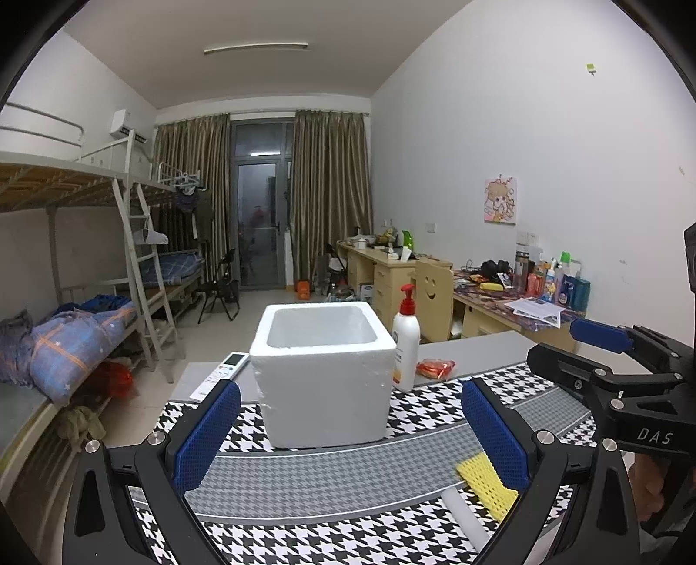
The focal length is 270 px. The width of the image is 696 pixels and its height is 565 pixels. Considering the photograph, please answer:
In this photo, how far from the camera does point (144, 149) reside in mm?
2394

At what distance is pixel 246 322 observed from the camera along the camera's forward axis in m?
2.660

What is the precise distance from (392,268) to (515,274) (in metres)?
0.886

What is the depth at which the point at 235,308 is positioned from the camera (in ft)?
9.891

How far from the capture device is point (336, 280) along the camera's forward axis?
322.9cm

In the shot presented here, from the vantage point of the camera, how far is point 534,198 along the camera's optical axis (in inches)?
44.71

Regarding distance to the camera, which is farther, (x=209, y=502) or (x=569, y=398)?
(x=569, y=398)

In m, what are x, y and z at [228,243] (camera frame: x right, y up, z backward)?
(-1.703, 0.835, -3.414)

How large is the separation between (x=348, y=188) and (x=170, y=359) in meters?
3.083

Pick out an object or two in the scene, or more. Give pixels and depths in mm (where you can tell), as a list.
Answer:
- white foam box (324, 383): 297 mm
- checked cloth (305, 539)

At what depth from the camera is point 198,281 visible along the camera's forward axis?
3.159m

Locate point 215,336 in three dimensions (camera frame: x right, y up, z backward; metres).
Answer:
(-1.266, -0.313, -2.282)

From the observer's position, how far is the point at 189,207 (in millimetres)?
2324

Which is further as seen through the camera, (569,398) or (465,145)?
(465,145)

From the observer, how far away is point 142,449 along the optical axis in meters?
0.054

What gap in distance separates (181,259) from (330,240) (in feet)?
6.763

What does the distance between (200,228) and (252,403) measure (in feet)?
10.433

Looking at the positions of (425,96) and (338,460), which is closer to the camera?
(338,460)
